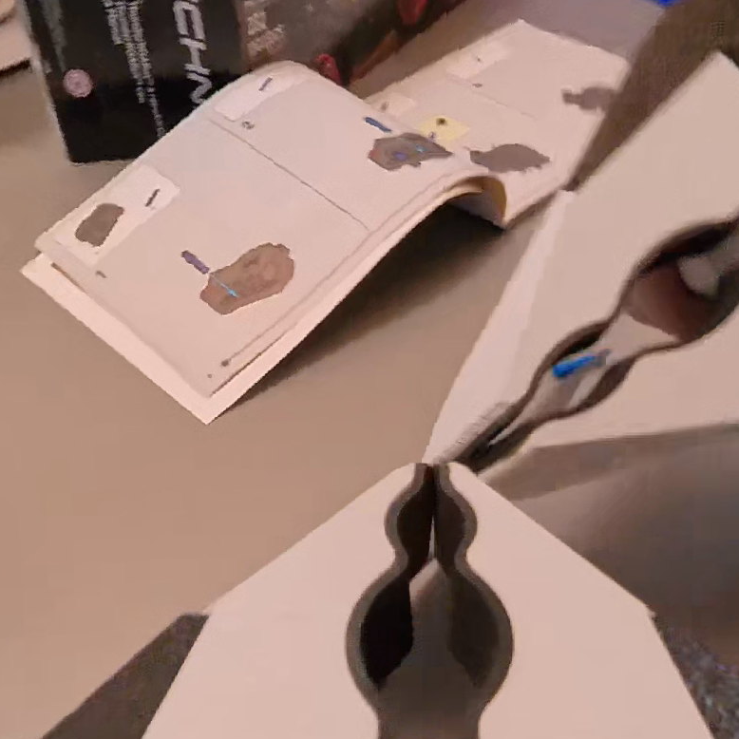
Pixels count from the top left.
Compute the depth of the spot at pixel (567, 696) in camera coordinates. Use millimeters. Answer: 77 millimeters
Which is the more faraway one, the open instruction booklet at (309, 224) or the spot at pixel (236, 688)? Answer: The open instruction booklet at (309, 224)
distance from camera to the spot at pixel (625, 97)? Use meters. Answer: 0.162 meters
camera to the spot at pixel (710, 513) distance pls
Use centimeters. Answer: 26.3 centimeters
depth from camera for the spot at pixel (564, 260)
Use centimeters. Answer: 15.5 centimeters
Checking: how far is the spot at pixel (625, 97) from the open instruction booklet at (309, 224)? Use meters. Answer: 0.196 meters
